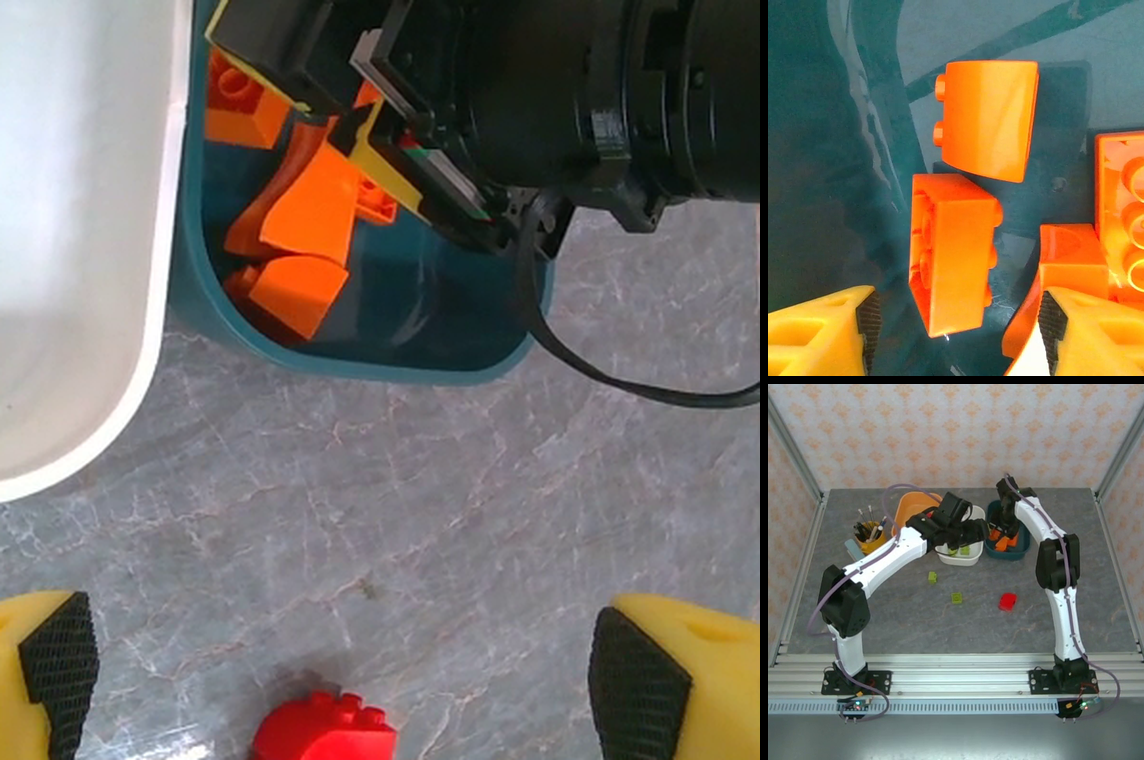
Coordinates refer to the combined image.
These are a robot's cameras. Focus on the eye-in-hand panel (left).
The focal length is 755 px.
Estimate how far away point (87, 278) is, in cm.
26.3
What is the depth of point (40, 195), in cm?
26.0
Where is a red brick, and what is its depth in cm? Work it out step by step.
Position in the image: (314, 755)
Edges: (257, 737), (395, 737)
Size in the image = 395 - 257 = 138 px
True size ≈ 5.5 cm
Distance from the camera = focal length · true size / size in the image = 755 · 5.5 / 138 = 30.1 cm
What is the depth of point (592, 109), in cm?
16.3
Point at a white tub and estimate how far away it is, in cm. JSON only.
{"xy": [18, 426], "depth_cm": 23.8}
